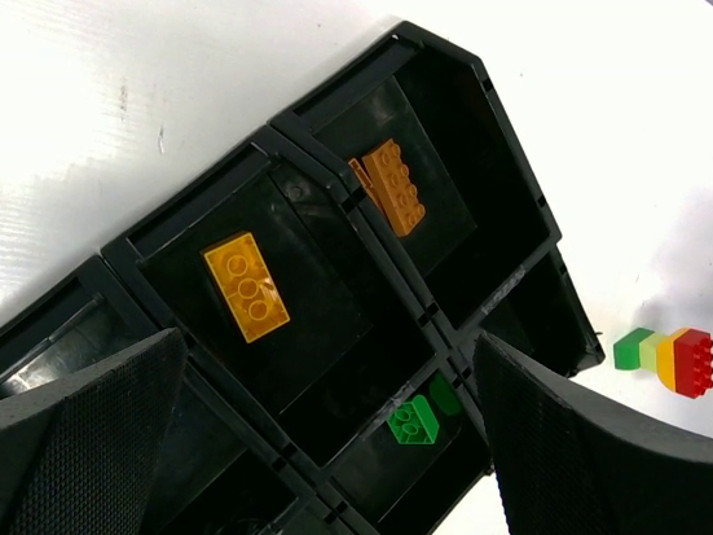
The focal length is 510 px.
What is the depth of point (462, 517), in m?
0.493
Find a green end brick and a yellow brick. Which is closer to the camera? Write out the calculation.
Green end brick: pixel (414, 424), depth ≈ 40.1 cm
Yellow brick: pixel (236, 263), depth ≈ 31.1 cm
Depths: 31.1 < 40.1
Closer to the camera: yellow brick
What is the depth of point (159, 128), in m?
0.300
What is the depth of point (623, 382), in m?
0.582
